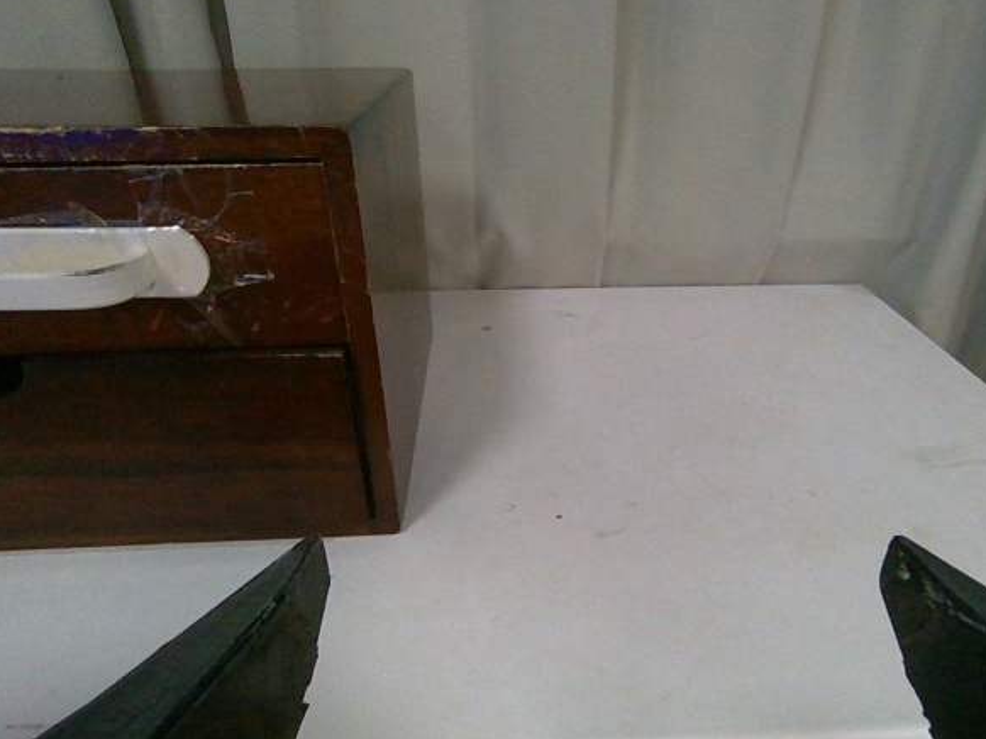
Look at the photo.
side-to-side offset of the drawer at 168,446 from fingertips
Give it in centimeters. left: 18.8 cm
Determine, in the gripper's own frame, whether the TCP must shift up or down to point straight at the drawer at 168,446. down
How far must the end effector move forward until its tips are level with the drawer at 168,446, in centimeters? 19.6 cm
